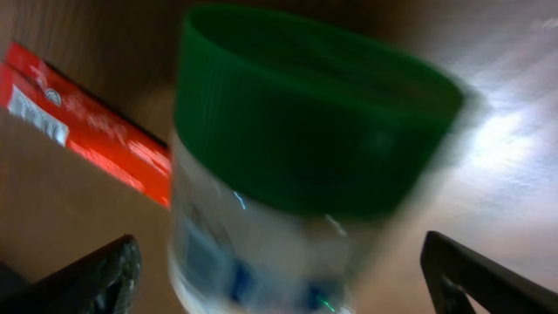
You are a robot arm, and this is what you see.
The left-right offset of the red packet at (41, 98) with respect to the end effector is 0.110 m left.
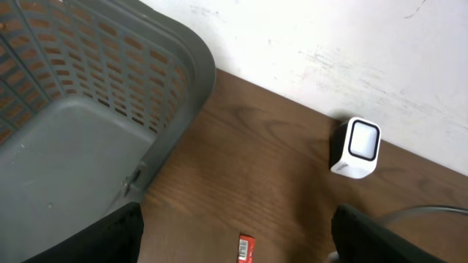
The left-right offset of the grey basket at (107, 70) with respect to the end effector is 0.204 m left.
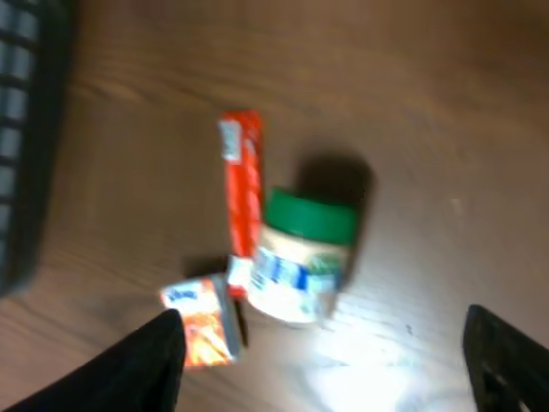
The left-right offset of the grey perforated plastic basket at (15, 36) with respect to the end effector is 0.263 m left.
